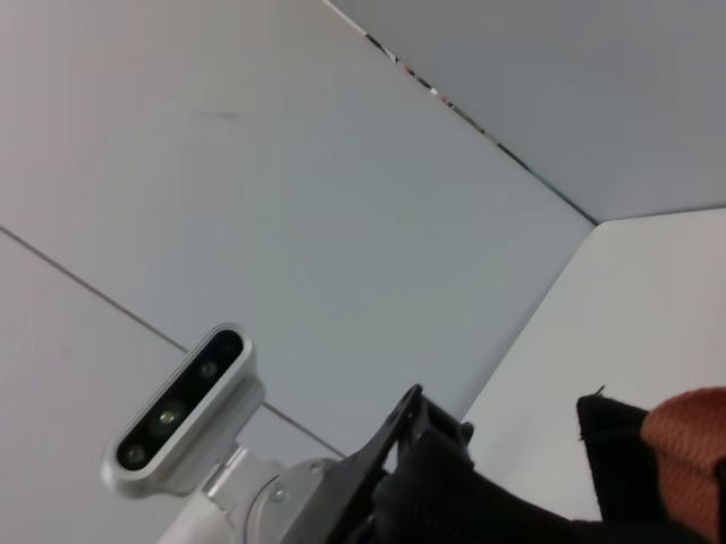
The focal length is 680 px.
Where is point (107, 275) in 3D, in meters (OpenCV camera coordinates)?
(-0.273, 0.002, 0.717)

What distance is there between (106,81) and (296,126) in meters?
0.199

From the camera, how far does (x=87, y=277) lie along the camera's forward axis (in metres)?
0.713

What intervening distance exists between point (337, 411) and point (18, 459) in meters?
0.330

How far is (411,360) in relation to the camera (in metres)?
0.793

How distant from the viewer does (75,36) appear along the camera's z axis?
27.74 inches

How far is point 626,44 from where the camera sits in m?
0.510

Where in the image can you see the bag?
[613, 455]

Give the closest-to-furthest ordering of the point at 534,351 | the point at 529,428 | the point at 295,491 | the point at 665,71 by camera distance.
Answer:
the point at 295,491 → the point at 665,71 → the point at 529,428 → the point at 534,351

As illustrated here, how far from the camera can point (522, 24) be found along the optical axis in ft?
1.866

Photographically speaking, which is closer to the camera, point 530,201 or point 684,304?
point 684,304

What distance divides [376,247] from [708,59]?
1.305 ft

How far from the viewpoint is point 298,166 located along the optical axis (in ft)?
2.484

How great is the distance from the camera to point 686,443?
0.157 m

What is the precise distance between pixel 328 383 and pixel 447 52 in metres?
0.375

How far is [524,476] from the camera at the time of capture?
0.639 m

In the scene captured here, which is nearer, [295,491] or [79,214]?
[295,491]

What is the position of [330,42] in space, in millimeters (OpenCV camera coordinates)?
(-44, -256, 760)
